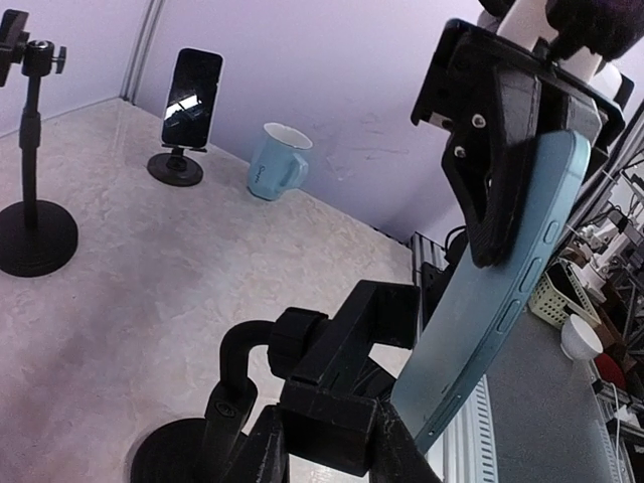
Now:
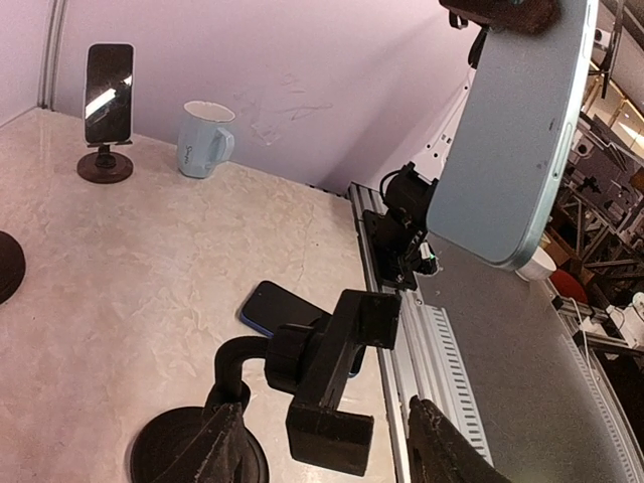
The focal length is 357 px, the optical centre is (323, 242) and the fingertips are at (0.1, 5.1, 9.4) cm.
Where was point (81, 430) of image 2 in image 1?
[94, 415]
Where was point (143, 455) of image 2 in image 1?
[147, 458]
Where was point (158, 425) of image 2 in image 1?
[170, 431]
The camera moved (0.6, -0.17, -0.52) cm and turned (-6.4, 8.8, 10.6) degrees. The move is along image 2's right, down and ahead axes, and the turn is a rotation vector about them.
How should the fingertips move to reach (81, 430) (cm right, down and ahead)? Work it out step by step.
In image 1: (94, 415)
Lens distortion: too large to triangulate
Depth by eye ≈ 21.2 cm
Right of the camera ≈ -19.5 cm
Down from the camera ≈ 15.2 cm
From the fingertips = (right, down, depth) - fingertips = (-19.5, 15.2, 21.2) - (0.1, 5.1, 9.4) = (-19.6, 10.1, 11.8) cm
Between the fingers? no
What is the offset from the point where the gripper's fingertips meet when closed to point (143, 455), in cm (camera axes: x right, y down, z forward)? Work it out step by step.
In image 1: (147, 458)
Lens distortion: too large to triangulate
Depth by eye ≈ 21.4 cm
Right of the camera ≈ -13.7 cm
Down from the camera ≈ 16.3 cm
From the fingertips = (right, down, depth) - fingertips = (-13.7, 16.3, 21.4) - (0.1, 5.1, 9.4) = (-13.8, 11.2, 12.0) cm
Between the fingers? no
